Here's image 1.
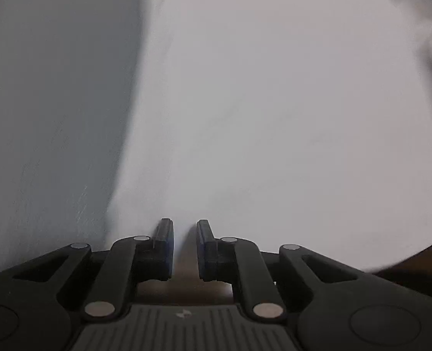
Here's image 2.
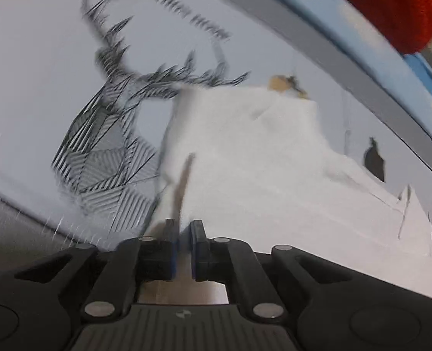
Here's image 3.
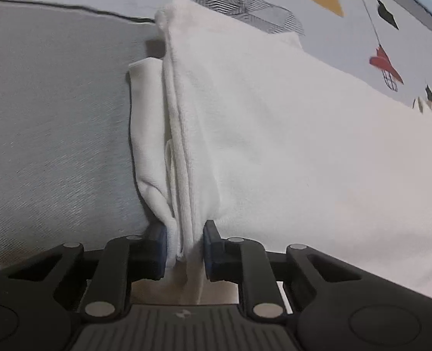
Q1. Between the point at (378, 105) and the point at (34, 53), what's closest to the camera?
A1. the point at (34, 53)

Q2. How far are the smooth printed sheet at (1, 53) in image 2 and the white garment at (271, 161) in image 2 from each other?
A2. approximately 25.7 cm

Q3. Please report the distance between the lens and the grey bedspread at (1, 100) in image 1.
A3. approximately 14.1 cm

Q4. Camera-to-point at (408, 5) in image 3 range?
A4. approximately 47.4 cm

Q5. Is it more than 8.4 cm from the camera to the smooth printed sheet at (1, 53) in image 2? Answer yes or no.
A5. yes

